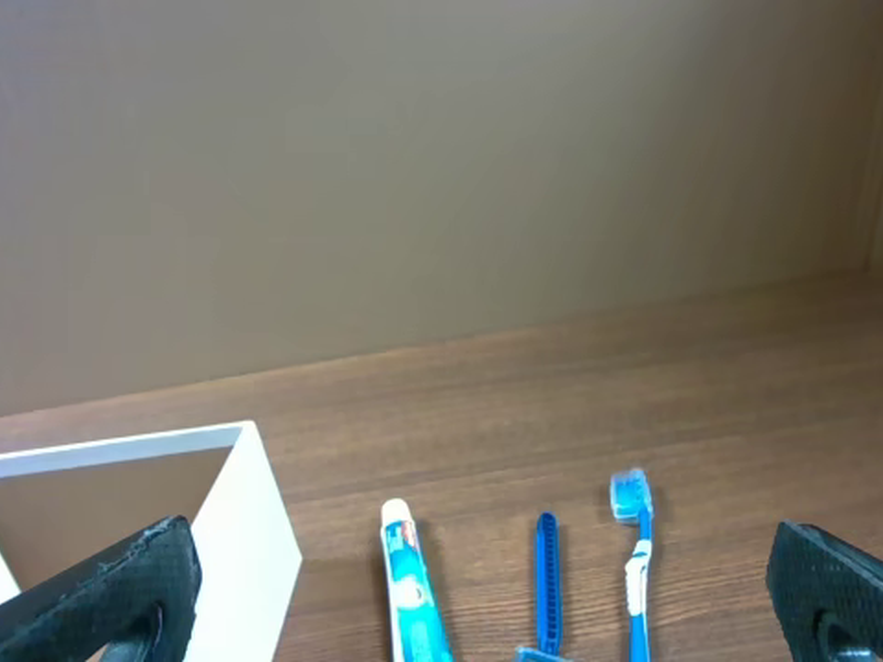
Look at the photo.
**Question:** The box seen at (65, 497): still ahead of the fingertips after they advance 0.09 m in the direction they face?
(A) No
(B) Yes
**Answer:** B

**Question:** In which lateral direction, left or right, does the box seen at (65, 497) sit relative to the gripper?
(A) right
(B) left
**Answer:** B

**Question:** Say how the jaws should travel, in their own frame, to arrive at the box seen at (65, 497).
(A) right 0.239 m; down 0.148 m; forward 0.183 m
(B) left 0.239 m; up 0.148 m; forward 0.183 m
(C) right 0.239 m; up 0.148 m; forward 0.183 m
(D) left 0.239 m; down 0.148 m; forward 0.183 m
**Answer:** D

